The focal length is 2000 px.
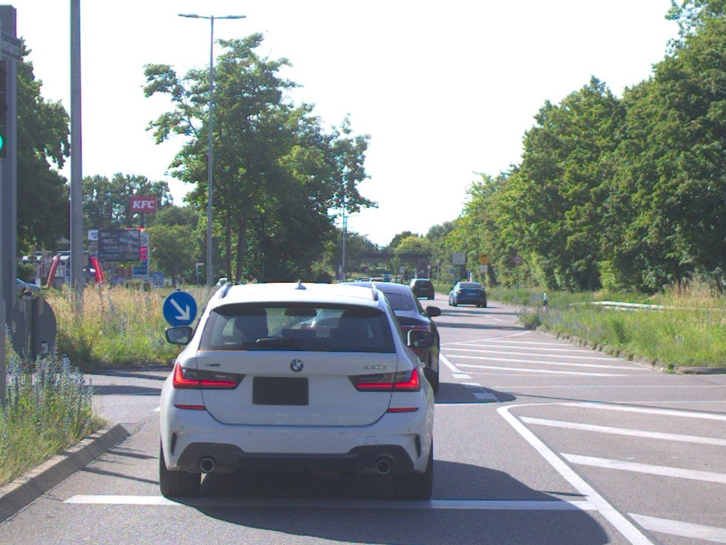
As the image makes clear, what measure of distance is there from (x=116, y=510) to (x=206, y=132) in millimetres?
64345

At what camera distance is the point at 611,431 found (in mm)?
19991

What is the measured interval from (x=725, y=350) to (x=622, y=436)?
15.7 meters

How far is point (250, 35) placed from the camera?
248 ft

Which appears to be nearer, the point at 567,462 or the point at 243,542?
the point at 243,542

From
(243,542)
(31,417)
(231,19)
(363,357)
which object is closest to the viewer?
(243,542)

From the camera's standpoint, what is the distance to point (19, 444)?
47.5 feet

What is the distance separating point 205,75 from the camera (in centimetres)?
7748

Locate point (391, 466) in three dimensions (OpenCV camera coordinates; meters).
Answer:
(0.17, 1.17, 12.18)

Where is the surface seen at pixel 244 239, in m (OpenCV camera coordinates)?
(-4.54, -1.24, 76.86)

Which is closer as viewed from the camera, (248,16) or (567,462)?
(567,462)

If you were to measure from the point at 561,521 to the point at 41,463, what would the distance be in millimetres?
3949

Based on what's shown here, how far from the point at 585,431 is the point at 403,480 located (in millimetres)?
7880

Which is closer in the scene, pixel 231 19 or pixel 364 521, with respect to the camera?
pixel 364 521

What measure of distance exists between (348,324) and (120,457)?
451cm

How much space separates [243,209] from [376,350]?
64743 millimetres

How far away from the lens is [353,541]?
1146 centimetres

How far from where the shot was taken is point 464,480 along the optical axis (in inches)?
585

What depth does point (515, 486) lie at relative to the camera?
48.0 feet

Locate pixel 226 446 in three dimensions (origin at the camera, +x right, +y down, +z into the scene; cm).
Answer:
(-83, 105, 1215)

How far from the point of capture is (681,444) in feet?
60.7

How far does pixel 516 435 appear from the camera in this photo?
19.4 m

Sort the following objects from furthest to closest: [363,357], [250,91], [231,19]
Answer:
[250,91]
[231,19]
[363,357]
